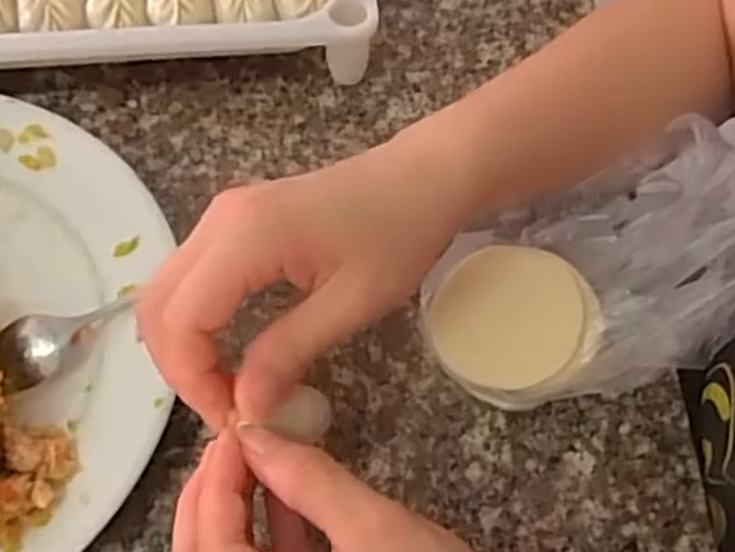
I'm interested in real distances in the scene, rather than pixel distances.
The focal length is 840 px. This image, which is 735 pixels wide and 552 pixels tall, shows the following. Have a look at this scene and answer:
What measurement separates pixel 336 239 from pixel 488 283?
99mm

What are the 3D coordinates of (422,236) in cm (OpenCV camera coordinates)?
(2.0, -1.4, 30.1)

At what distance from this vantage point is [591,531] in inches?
13.58

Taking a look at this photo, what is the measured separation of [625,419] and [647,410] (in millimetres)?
12

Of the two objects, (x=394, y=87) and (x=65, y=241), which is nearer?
(x=65, y=241)

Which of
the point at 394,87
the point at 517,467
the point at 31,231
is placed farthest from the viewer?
the point at 394,87

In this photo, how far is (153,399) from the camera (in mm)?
345

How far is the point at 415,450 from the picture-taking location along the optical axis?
361mm

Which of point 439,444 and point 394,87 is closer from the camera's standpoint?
point 439,444

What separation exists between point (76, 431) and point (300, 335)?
125 millimetres

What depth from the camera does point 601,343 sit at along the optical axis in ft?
1.114

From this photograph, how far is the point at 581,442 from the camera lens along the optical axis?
36.1cm

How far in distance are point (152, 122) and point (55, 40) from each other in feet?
0.186

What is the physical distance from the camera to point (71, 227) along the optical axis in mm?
391

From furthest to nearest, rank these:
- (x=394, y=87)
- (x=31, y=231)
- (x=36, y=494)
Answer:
1. (x=394, y=87)
2. (x=31, y=231)
3. (x=36, y=494)

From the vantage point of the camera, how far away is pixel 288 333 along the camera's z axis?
284 mm

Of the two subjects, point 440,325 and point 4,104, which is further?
point 4,104

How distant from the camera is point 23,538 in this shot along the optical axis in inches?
12.75

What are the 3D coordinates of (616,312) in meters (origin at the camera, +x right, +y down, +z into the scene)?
(0.104, 0.015, 0.343)

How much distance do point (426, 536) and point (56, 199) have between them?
0.238 meters

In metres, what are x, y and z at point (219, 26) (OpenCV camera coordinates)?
(-0.068, -0.115, 0.410)

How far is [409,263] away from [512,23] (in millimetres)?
227

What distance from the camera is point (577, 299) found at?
1.165ft
